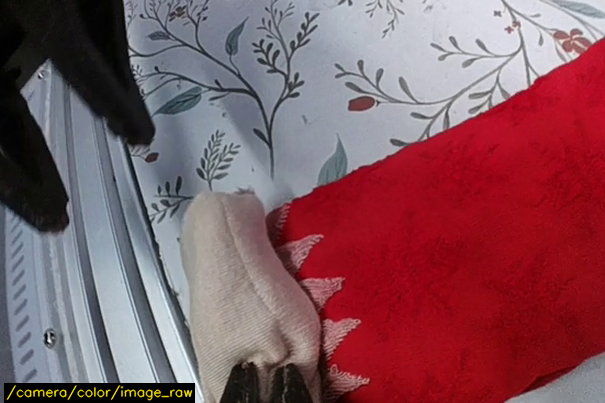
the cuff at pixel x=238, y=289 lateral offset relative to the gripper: Left: 0.7 cm
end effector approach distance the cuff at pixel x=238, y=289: 1.2 cm
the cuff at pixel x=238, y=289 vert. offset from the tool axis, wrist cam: Up: 2.3 cm
